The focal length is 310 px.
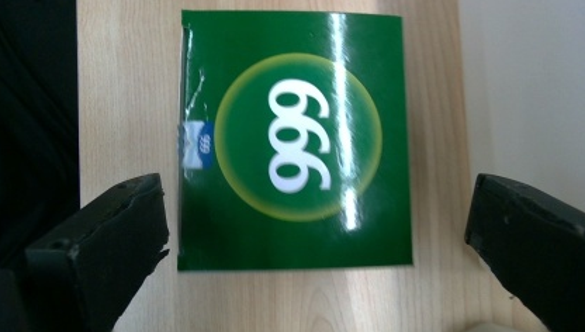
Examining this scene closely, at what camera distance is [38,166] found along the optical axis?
0.262 metres

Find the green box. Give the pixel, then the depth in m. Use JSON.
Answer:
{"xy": [294, 141], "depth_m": 0.099}

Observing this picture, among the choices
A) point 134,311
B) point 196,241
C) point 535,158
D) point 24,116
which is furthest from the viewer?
point 24,116

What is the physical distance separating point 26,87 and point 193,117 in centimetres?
25.8

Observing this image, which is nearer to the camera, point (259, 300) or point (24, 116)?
point (259, 300)

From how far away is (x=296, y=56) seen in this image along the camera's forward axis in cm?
10.1

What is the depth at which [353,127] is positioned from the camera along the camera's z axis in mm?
100

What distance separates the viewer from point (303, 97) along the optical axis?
0.327 ft

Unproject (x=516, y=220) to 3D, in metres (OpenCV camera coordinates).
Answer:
(0.052, 0.013, 0.071)

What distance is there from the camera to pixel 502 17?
18.9 centimetres

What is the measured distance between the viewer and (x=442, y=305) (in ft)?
0.567

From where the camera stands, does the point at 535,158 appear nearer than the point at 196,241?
No

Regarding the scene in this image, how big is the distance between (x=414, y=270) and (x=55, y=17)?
343 millimetres

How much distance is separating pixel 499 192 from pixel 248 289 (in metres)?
0.133

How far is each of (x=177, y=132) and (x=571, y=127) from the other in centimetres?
23.5

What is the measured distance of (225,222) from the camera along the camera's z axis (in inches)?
3.78

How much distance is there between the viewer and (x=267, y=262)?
96 mm

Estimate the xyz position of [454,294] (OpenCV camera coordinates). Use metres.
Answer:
(0.093, 0.074, 0.174)
